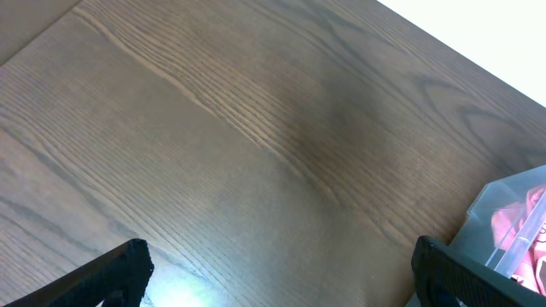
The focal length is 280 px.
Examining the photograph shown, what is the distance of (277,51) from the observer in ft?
1.483

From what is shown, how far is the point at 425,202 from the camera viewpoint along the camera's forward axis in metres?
0.408

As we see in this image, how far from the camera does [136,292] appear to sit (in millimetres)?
88

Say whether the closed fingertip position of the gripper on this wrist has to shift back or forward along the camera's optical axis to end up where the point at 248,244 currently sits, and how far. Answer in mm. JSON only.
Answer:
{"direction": "forward", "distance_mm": 274}

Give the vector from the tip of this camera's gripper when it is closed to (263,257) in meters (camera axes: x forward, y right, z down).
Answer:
(0.271, -0.015, 0.104)

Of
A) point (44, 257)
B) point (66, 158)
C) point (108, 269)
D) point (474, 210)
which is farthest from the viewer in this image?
point (474, 210)

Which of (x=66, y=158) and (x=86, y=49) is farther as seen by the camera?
(x=86, y=49)

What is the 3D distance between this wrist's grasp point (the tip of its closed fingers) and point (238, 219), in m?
0.291

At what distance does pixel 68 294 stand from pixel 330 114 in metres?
0.403

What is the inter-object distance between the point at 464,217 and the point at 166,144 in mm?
449

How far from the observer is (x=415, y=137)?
434 mm

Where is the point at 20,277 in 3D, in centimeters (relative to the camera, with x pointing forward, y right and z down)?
(33.5, -31.0, 15.1)

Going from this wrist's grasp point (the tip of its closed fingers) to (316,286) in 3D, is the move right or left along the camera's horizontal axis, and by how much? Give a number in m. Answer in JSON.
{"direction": "right", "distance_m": 0.055}

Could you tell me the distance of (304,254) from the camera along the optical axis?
37.3 centimetres

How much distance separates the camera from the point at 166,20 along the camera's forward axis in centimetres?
44.8

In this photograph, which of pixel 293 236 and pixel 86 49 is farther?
pixel 86 49

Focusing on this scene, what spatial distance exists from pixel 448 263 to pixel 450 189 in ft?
1.325

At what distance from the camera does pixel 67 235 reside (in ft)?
1.154

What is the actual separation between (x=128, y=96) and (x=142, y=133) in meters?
0.063

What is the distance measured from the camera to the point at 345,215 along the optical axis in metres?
0.392

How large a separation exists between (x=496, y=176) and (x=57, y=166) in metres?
0.646

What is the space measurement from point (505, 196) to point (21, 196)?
0.662 meters

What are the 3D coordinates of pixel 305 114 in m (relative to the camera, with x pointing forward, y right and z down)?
(0.427, 0.048, -0.061)

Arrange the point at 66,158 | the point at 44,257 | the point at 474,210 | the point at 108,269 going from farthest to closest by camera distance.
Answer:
1. the point at 474,210
2. the point at 66,158
3. the point at 44,257
4. the point at 108,269

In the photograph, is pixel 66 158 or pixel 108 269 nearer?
pixel 108 269

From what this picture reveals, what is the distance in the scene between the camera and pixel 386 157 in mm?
421

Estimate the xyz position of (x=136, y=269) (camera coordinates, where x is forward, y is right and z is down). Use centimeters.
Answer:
(8.8, -4.4, 3.7)
